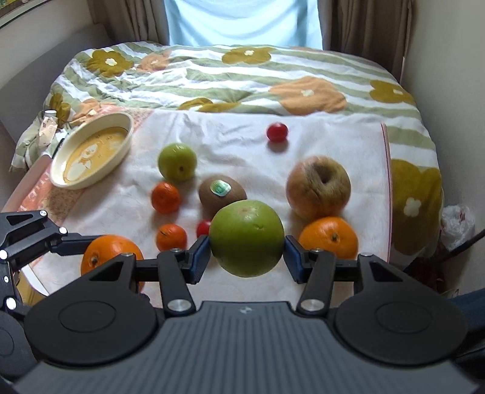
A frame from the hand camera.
Tell me if the small red fruit seen at (276, 131) would slide into a 80 millimetres opening without touching the sides. Answer yes or no.
=> yes
Measure the width of the green round fruit seen at (246, 233) from the image. In millimeters, please. Roughly is fine. Just the number.
=> 42
Give me the depth of the small red fruit seen at (276, 131). In millimeters, please. Roughly is fine. Just the number.
=> 329
Which sits further from the lens, the orange seen at (332, 234) or the green round fruit seen at (246, 233)?
=> orange
